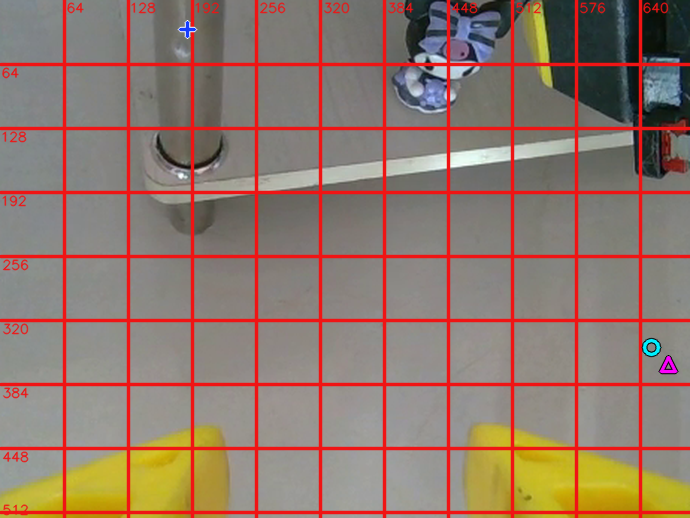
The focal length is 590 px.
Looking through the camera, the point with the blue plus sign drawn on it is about 6.8 in away.
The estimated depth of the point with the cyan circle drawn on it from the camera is 13.2 in.
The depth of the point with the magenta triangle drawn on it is 13.1 in.
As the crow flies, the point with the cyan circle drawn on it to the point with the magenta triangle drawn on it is 0.5 in.
